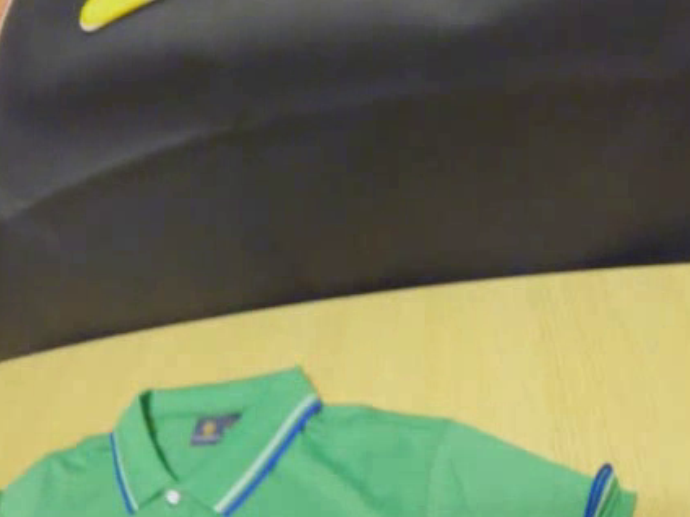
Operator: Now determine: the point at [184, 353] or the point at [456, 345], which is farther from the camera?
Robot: point at [184, 353]
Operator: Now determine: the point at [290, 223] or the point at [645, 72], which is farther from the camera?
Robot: point at [290, 223]
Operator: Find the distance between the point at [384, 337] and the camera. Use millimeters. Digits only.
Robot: 401
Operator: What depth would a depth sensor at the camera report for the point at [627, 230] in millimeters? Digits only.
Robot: 388
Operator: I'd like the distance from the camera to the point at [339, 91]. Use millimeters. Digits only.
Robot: 377
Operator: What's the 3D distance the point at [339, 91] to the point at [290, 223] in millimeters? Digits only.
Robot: 130
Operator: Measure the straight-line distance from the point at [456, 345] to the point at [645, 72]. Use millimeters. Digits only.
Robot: 268
